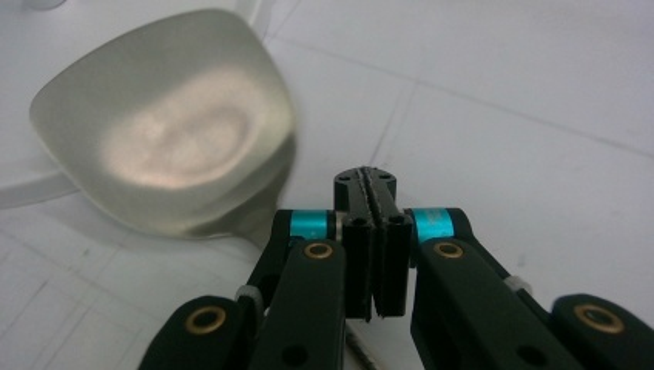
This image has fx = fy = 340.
Q1. How far into the scene is the spatula @ (167, 128), counting from the camera (cm)? Just the number.
A1. 13.0

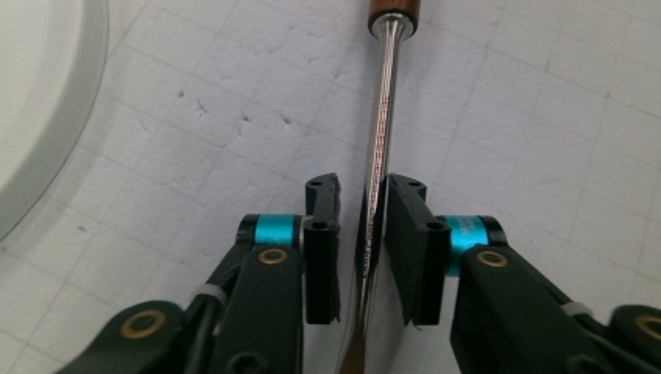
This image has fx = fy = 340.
Q2. How far into the scene is the thin metal shaft @ (382, 109), counting from the camera (cm)? Just the number.
A2. 9.5

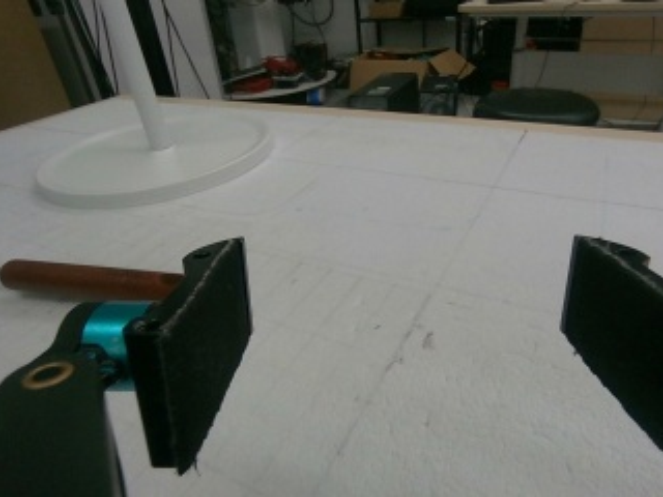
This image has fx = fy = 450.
Q3. How far into the scene is point (291, 139), counting from the camera (cm)? Just the number.
A3. 44.7

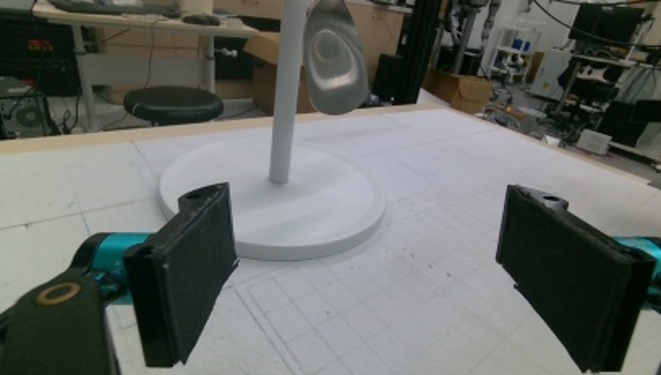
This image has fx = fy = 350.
Q4. How far into the scene is the ladle @ (336, 56), counting from the camera (cm)? Just the number.
A4. 26.8

